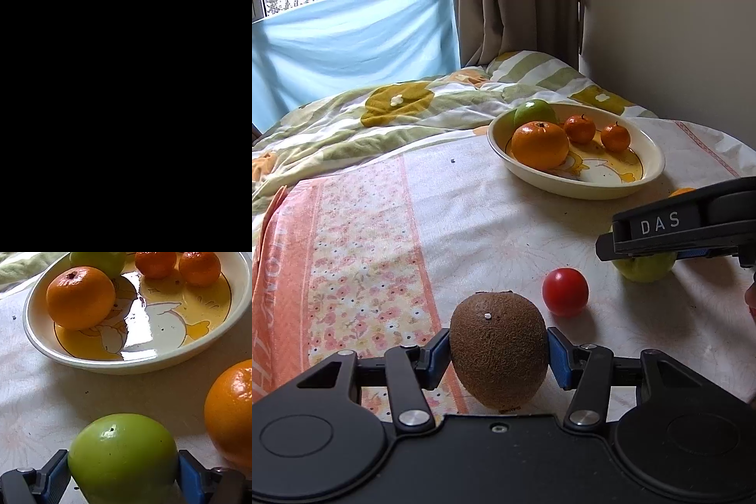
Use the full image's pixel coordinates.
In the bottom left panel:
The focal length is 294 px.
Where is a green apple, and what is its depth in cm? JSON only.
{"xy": [122, 464], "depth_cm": 11.4}
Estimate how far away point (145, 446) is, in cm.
11.8
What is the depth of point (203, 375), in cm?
20.3
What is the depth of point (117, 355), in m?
0.226
